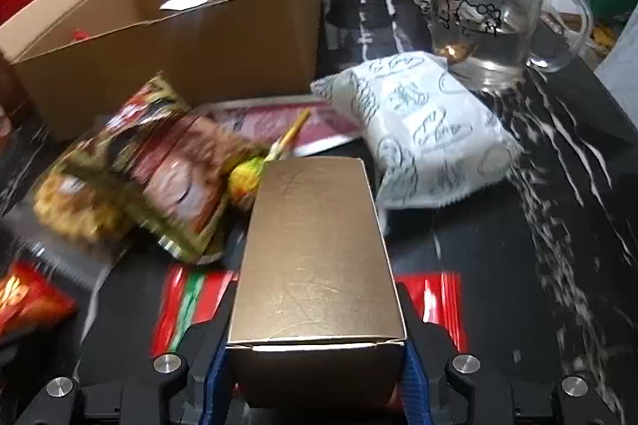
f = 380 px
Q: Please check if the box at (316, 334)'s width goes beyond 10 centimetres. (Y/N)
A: N
